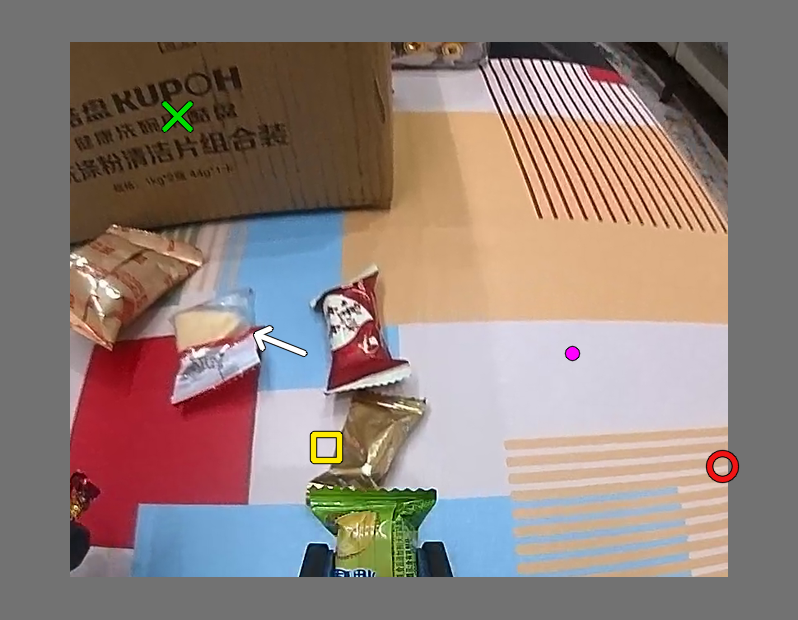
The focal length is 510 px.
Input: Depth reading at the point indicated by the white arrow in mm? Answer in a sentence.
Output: In camera coordinates, the point indicated by the white arrow has a depth of 220 millimetres.
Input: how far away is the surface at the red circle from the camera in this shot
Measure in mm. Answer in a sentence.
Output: The surface at the red circle has a depth from the camera of 182 millimetres.
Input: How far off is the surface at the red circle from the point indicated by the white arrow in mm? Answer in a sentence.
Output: The real-world distance between the point indicated by the white arrow and the surface at the red circle is approximately 216 millimetres.
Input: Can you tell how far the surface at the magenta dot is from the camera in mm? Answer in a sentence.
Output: Measured from the camera, the surface at the magenta dot is 219 millimetres away.
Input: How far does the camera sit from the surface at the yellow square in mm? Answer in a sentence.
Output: Relative to the camera, the surface at the yellow square sits at a depth of 193 millimetres.
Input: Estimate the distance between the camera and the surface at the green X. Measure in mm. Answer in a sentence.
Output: The range from the camera to the surface at the green X is 218 millimetres.
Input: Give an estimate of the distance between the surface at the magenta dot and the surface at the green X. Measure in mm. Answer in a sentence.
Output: The segment joining the surface at the magenta dot and the surface at the green X has a length of 215 millimetres.
